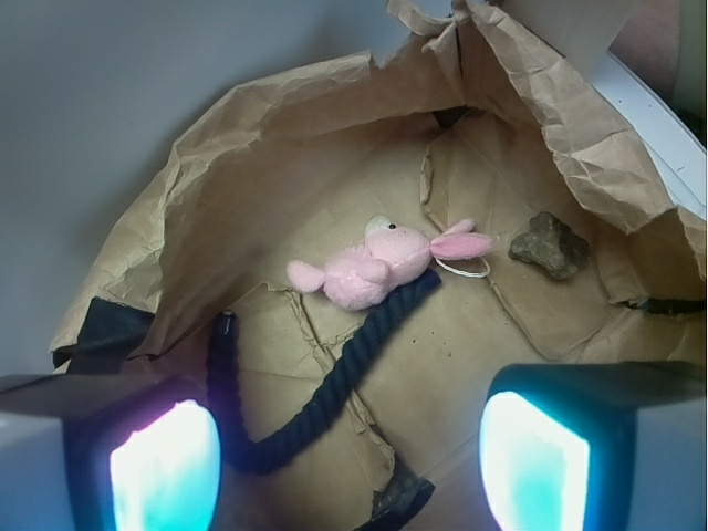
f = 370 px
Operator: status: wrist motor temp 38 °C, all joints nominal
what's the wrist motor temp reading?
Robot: The wrist motor is at 38 °C.
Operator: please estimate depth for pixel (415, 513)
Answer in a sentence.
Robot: The distance from the camera to pixel (415, 513) is 0.198 m.
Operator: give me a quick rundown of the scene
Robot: We're looking down into a crumpled brown paper lining with a pink plush toy, a dark twisted rope and a brownish rock-like lump inside. The rope is bent into a curve, with one end next to the plush. Two gripper fingers with bright bluish glowing faces show at the bottom of the frame.
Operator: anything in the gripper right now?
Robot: No, the jaws are apart with nothing between them.
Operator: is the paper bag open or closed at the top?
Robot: Open at the top
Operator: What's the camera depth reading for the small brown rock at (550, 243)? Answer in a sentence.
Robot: The distance between the lens and the small brown rock at (550, 243) is 0.188 m.
